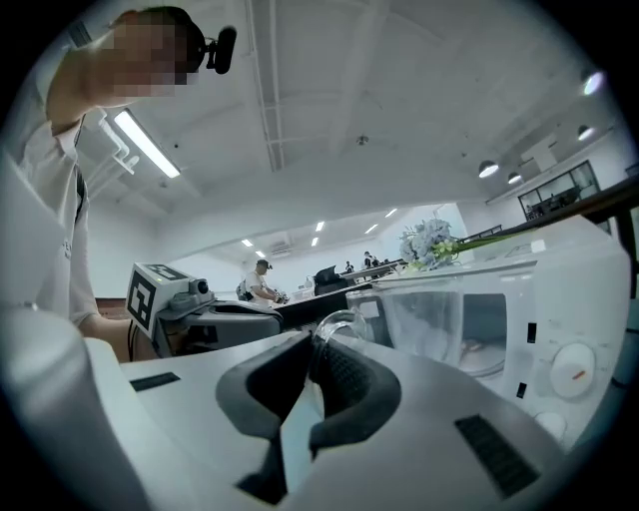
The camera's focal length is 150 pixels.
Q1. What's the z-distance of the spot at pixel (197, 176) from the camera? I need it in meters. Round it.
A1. Looks like 2.2 meters.

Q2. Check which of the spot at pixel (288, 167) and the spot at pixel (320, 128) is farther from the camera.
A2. The spot at pixel (288, 167) lies farther out.

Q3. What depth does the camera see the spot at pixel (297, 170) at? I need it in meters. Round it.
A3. The depth is 2.8 meters.

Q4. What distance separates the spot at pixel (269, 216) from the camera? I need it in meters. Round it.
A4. I'd say 2.7 meters.

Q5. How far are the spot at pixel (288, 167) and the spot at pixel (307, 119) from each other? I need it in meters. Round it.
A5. approx 1.0 meters

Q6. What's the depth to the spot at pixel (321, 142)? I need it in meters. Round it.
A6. The spot at pixel (321, 142) sits about 2.5 meters away.

